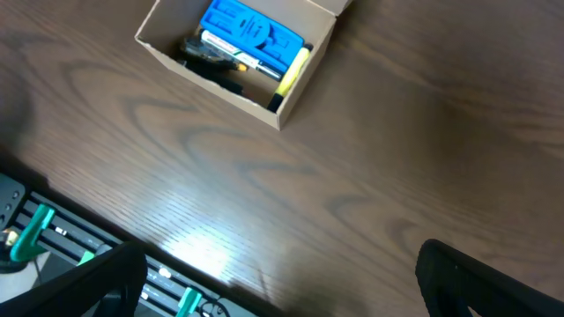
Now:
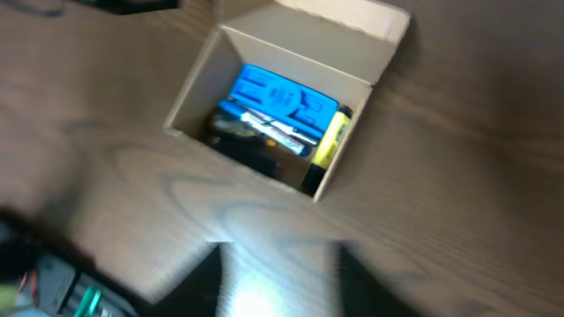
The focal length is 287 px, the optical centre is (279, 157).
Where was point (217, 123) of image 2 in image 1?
[186, 48]
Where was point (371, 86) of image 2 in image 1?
[335, 17]
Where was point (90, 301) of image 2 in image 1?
[43, 216]
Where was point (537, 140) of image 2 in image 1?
[464, 90]
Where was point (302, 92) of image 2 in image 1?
[271, 27]
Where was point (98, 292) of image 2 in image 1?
[52, 209]
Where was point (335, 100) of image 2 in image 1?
[301, 37]
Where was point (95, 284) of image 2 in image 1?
[48, 202]
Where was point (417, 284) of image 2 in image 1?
[358, 205]
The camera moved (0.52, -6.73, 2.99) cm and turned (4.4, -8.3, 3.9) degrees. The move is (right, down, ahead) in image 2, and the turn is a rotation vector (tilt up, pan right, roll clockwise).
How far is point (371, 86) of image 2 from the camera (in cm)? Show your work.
Match in image 1: (335, 17)
Lens distortion: small
With the camera's turn undone = (335, 17) rotated by (-4.4, 8.3, -3.9) degrees = (368, 34)
Disparity in y = 34 − 86 = -52 px
Pixels from centre = 34 − 157 = -123 px
Depth = (focal length × move down − pixels from centre × move ahead) / disparity = (287 × (-6.73) − (-123) × 2.99) / (-52) = (-1931.51 − (-367.77)) / (-52) = -1563.74 / (-52) = 30.1 cm
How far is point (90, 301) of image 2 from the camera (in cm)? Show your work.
Match in image 1: (43, 216)
Lens distortion: small
With the camera's turn undone = (43, 216) rotated by (-4.4, 8.3, -3.9) degrees = (107, 246)
Disparity in y = 246 − 301 = -55 px
Pixels from centre = 246 − 157 = 89 px
Depth = (focal length × move down − pixels from centre × move ahead) / disparity = (287 × (-6.73) − 89 × 2.99) / (-55) = (-1931.51 − 266.11) / (-55) = -2197.62 / (-55) = 40.0 cm
